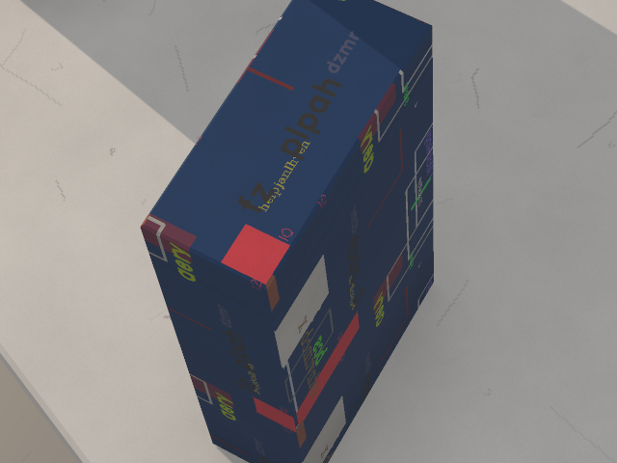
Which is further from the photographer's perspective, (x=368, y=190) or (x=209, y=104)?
(x=209, y=104)

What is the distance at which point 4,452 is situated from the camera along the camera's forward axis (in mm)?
1589

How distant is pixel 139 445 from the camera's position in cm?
60.3

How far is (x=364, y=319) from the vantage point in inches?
21.78

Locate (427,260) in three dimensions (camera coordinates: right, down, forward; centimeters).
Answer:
(4.0, 1.0, 59.8)

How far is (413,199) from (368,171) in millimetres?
62

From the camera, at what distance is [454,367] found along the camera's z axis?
1.996ft

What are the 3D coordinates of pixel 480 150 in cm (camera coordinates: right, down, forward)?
(6.3, -2.9, 64.6)

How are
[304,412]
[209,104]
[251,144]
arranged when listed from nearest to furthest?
[251,144] < [304,412] < [209,104]

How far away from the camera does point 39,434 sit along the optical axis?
1594 mm

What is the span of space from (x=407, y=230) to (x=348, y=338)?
0.039 metres

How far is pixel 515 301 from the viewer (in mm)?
618

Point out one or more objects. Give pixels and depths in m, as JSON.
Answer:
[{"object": "box", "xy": [303, 229], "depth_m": 0.451}]

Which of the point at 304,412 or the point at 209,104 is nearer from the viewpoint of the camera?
the point at 304,412

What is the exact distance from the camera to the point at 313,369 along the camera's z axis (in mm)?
522

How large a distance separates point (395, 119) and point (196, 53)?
0.670 feet

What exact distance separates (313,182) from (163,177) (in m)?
0.201

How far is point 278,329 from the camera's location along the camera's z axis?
46.9 centimetres
